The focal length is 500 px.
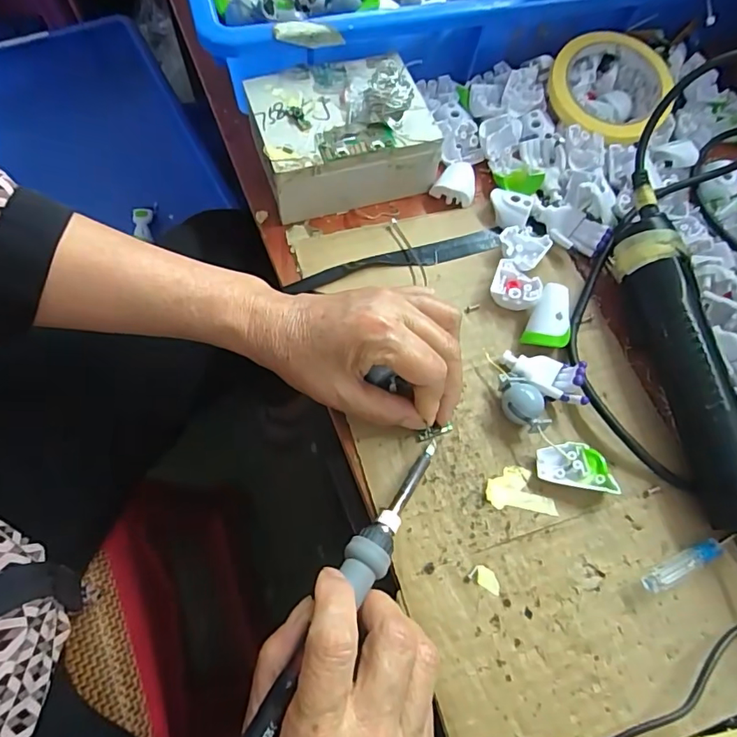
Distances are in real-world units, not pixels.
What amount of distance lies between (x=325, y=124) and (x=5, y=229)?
0.675ft

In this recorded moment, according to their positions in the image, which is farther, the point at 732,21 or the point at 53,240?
the point at 732,21

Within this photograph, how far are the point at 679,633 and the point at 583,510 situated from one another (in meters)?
0.076

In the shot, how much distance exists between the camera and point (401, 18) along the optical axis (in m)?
0.359

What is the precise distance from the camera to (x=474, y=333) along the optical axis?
0.341 m

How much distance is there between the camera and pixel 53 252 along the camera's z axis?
0.262 m

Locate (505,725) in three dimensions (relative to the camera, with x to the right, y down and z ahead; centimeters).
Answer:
(6.8, 17.6, 24.8)

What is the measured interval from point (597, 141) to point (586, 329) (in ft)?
0.528

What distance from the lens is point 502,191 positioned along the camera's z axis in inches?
14.63

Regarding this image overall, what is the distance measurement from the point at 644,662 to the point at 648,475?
0.328 feet

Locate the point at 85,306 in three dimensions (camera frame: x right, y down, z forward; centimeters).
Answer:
(-15.5, -3.4, 27.5)

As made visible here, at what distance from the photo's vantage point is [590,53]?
16.48 inches

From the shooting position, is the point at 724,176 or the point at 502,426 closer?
the point at 502,426

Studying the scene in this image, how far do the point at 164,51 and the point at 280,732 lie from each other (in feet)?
4.129

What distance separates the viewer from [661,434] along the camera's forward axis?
317 mm

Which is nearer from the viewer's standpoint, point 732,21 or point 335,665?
point 335,665

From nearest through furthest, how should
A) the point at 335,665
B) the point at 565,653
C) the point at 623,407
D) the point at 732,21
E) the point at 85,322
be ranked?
1. the point at 335,665
2. the point at 565,653
3. the point at 85,322
4. the point at 623,407
5. the point at 732,21

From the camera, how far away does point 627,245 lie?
33.2 cm

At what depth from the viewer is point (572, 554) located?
284 mm

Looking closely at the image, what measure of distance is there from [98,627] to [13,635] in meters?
0.160

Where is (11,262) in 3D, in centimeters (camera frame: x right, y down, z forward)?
(-18.2, -5.4, 25.7)

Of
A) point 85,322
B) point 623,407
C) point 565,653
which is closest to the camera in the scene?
point 565,653

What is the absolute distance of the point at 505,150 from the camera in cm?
39.9
